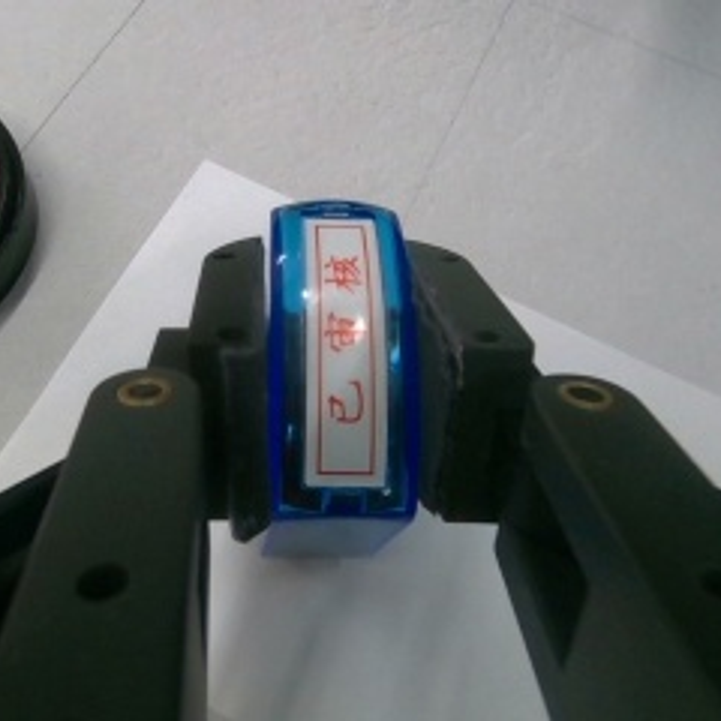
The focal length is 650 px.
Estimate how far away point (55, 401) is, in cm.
13.6
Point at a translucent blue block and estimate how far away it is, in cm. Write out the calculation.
Position in the image: (340, 322)
Edge pixels: (271, 377), (415, 380)
Apparent size = sqrt((415 - 271)**2 + (380 - 377)**2) = 144 px
Actual size ~ 2.0 cm
Distance from the camera = focal length * actual size / apparent size = 650 * 2.0 / 144 = 9.0 cm
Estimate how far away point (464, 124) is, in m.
0.170
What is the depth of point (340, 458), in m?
0.086
